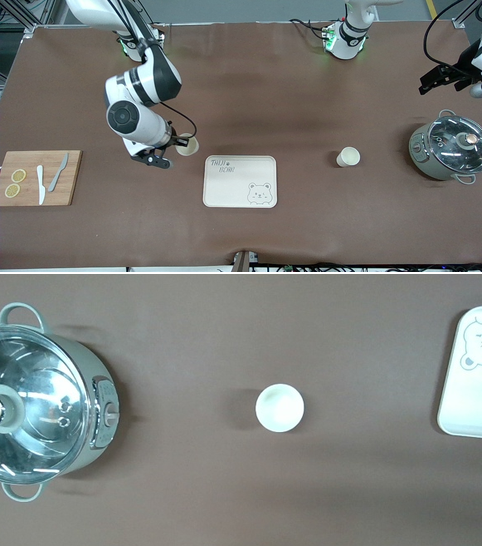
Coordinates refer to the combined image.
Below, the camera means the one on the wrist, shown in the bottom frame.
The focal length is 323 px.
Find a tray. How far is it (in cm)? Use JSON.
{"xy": [465, 374], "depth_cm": 57.1}
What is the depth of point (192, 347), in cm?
59.1
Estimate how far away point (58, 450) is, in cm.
55.5
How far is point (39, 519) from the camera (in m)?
0.66
